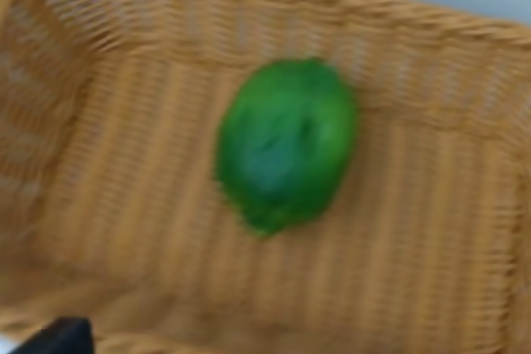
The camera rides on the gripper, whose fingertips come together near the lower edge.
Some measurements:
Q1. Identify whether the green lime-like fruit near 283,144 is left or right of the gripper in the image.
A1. Left for the green lime-like fruit near 283,144.

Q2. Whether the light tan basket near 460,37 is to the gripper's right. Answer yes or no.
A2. yes

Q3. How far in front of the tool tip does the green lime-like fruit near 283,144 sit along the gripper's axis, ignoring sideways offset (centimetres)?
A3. Approximately 14.9 cm.

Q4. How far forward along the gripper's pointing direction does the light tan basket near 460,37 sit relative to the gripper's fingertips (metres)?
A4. Estimated 0.203 m.

